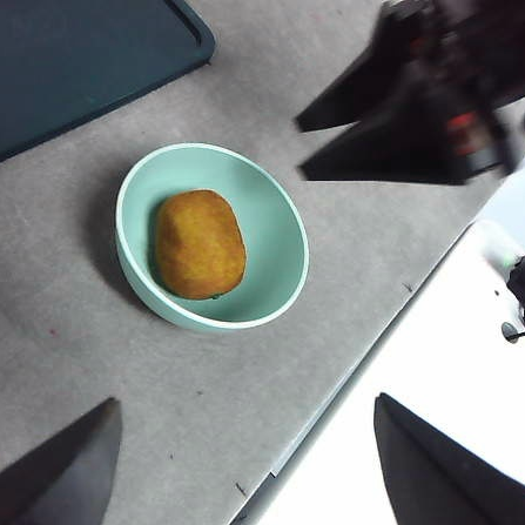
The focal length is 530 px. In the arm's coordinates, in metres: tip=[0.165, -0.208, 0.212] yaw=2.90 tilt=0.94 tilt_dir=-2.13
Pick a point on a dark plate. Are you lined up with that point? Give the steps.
Dark plate: pixel (18, 59)
Going straight down, the gripper lands at: (107, 511)
Gap right in the picture ~ -0.097 m
Gap up in the picture ~ 0.272 m
Picture right, in the arm's axes = (cos(yaw), sin(yaw)) = (cos(2.90), sin(2.90)) = (-0.971, 0.239)
Picture up, in the arm's axes = (-sin(yaw), cos(yaw)) = (-0.239, -0.971)
Move = gap right * picture right + gap up * picture up = -0.097 * (-0.971, 0.239) + 0.272 * (-0.239, -0.971) = (0.029, -0.287) m
Goal = tip + move = (0.165, -0.208) + (0.029, -0.287) = (0.194, -0.495) m
Length of the move = sqrt(0.029**2 + (-0.287)**2) = 0.288 m
Lined up (within 0.02 m)? 0.288 >= 0.02, so no
